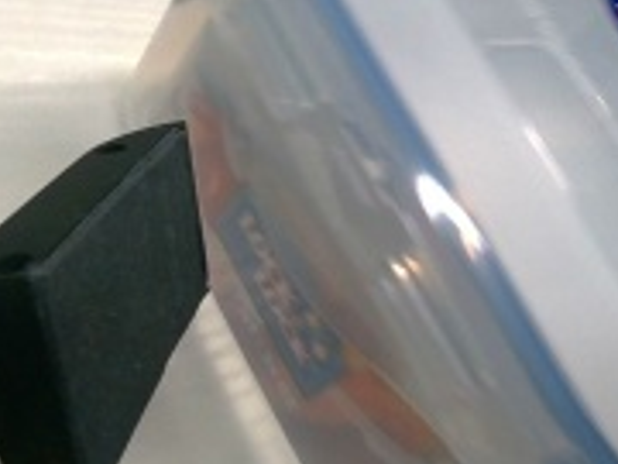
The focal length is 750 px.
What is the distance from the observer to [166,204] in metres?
0.101

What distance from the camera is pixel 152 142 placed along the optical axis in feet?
0.336

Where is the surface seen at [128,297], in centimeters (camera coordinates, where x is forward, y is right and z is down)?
(9.2, -2.0, 0.7)

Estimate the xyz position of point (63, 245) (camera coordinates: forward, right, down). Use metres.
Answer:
(0.078, -0.024, 0.001)

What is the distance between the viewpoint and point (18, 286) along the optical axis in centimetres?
7.4

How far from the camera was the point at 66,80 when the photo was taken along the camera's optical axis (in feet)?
1.316

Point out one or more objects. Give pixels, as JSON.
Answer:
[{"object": "container", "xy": [478, 170]}]

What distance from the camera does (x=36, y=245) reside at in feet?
0.258

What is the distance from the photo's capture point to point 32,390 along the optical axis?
7.9 centimetres

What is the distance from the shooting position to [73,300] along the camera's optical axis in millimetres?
79

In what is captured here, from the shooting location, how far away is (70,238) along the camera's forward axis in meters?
0.080
